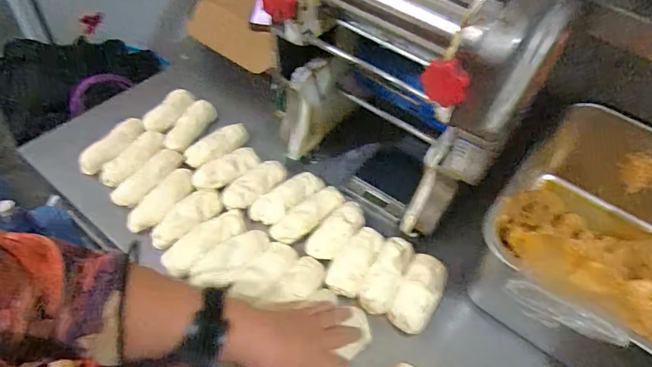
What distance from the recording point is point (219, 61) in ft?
2.80

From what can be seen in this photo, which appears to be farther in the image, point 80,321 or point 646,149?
point 646,149

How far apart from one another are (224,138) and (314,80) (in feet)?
0.64

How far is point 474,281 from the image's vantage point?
61.0 cm

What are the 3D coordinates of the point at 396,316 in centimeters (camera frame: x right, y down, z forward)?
(9.1, 17.1, 57.7)

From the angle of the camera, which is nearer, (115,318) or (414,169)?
(115,318)

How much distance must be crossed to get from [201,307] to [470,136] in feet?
1.04

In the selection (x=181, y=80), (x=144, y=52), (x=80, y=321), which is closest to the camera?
(x=80, y=321)

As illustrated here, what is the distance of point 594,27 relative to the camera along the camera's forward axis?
57.9cm

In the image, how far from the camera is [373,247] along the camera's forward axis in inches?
24.78

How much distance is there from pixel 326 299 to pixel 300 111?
0.27 meters

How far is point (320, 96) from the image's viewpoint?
659mm

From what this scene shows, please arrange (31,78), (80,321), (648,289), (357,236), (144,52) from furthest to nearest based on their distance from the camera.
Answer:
(144,52), (31,78), (357,236), (648,289), (80,321)

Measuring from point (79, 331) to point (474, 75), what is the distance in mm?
418

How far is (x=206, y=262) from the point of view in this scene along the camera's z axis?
595 mm

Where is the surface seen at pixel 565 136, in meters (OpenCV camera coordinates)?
(0.382, -0.075, 0.714)

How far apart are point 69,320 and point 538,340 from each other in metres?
0.53

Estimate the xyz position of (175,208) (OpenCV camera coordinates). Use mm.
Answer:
(-212, 35, 633)

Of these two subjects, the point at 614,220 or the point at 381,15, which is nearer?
the point at 381,15

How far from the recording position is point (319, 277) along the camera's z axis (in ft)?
1.96

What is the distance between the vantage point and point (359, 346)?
1.766 ft

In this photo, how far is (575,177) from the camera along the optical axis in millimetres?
736

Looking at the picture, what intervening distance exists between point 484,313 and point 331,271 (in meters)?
0.22
